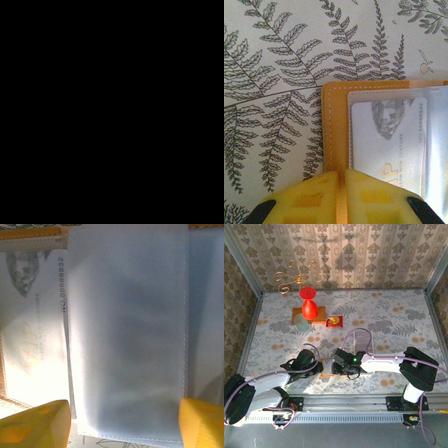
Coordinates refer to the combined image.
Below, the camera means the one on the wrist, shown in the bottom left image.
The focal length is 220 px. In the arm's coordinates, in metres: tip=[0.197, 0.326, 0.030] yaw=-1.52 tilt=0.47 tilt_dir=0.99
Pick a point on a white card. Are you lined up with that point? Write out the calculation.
White card: pixel (33, 333)
Going straight down, the gripper lands at: (130, 403)
Offset right in the picture ≈ -0.058 m
Offset up in the picture ≈ 0.029 m
Picture right, in the arm's axes = (cos(yaw), sin(yaw)) = (cos(-1.52), sin(-1.52)) = (0.051, -0.999)
Picture up, in the arm's axes = (-sin(yaw), cos(yaw)) = (0.999, 0.051)
Move = offset right × picture right + offset up × picture up = -0.058 × (0.051, -0.999) + 0.029 × (0.999, 0.051) = (0.026, 0.059) m
Target = tip + move = (0.197, 0.326) + (0.026, 0.059) = (0.223, 0.385) m
Distance to move = √(0.026² + 0.059²) = 0.064 m
Lined up (within 0.02 m)? 0.064 ≥ 0.02, so no
